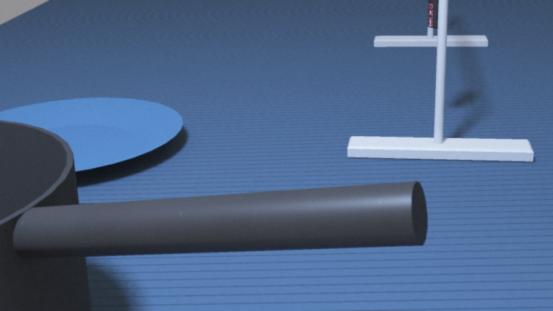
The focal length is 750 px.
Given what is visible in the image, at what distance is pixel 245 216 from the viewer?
26.6cm

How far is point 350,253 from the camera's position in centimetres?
50.8

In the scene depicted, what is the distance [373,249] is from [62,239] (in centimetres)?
26.3

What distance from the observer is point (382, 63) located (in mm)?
999

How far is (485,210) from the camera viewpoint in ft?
1.848

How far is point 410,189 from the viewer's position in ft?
0.803

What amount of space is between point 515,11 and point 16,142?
107.7 centimetres

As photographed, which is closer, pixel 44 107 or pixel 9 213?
pixel 9 213

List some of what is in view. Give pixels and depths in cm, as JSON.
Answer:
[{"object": "plate", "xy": [102, 127], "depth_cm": 77.7}]

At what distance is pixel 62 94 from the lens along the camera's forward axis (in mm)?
919

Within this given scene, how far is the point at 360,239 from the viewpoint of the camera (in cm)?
25.1

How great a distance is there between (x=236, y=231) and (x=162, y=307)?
20.5 centimetres

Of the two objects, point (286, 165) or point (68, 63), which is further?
point (68, 63)

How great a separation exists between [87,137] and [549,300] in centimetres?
47.5

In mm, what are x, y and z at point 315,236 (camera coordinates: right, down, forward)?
(13, 28, 256)

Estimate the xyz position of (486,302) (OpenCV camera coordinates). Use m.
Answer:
(0.124, 0.087, 0.444)

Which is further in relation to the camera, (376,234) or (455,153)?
(455,153)

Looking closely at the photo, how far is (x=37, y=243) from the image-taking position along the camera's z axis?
30.5 cm
